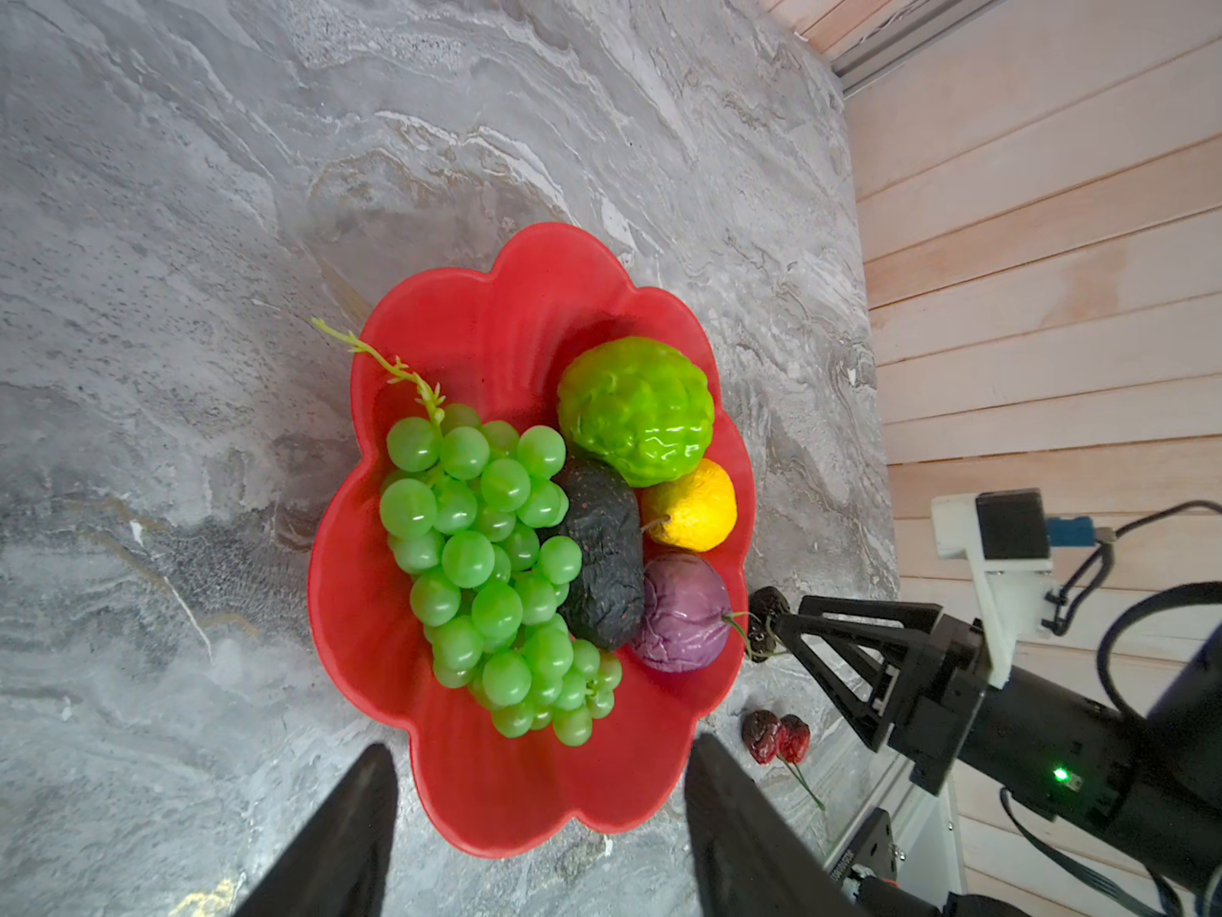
Robot gripper fingers open to 4 cm: is the bumpy lime-green ball narrow enough to fit between them? (Y/N)
N.
Given the fruit bowl near (x=491, y=332), is the yellow fruit near (x=690, y=507) left or right of it in the image?
right
Direction in the image for moving the dark oval avocado to the fruit bowl near (x=491, y=332)? Answer up or down.
up
